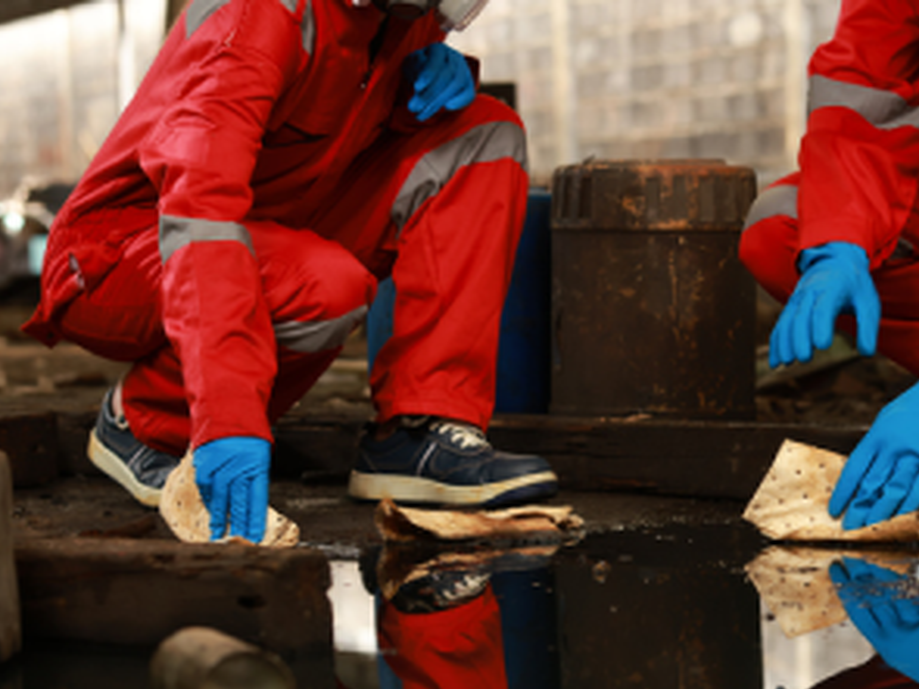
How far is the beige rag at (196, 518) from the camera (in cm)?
224.4
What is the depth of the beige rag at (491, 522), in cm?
235.0
